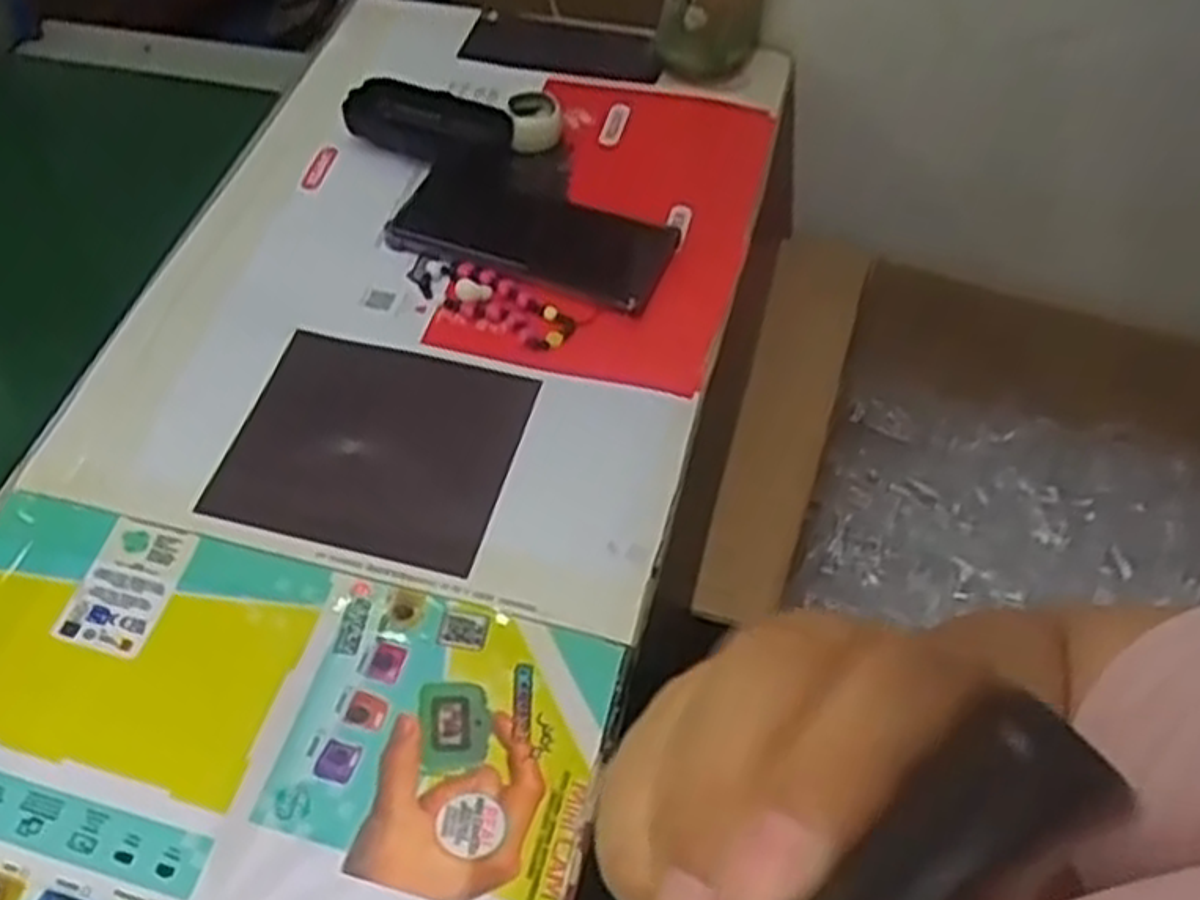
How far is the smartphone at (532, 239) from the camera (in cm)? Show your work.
Edges: (407, 200), (665, 271)
Actual size parallel to the image plane ≈ 16.1 cm
Apparent size = sqrt((665 - 407)^2 + (271 - 200)^2) = 268 px
Focal length ≈ 1100 px
Depth = focal length * actual size / apparent size = 1100 * 16.1 / 268 = 66.1 cm
